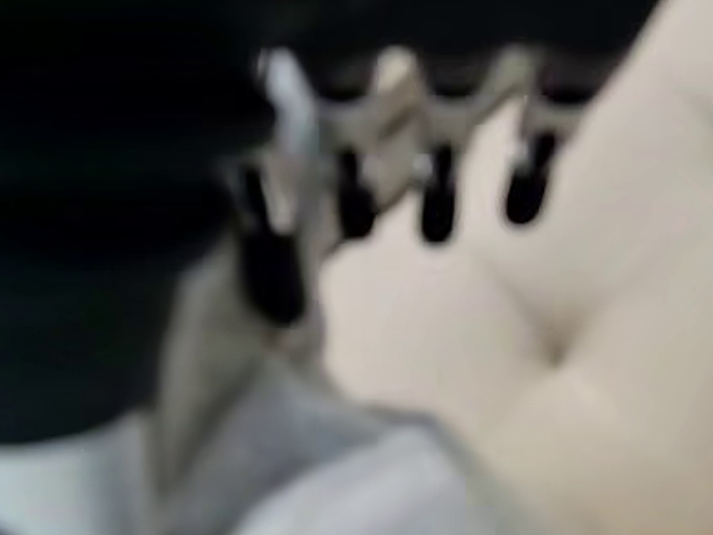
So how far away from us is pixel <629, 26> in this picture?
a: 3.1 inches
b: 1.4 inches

a

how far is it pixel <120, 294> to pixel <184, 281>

0.3 inches

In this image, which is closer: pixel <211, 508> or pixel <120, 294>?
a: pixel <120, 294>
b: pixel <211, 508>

a

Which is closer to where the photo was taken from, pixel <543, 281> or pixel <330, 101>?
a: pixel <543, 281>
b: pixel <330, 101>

b

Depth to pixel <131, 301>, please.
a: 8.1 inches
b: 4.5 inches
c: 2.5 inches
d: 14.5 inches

c

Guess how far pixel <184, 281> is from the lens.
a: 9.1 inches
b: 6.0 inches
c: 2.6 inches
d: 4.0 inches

c

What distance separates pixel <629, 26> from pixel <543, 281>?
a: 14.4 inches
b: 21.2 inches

a

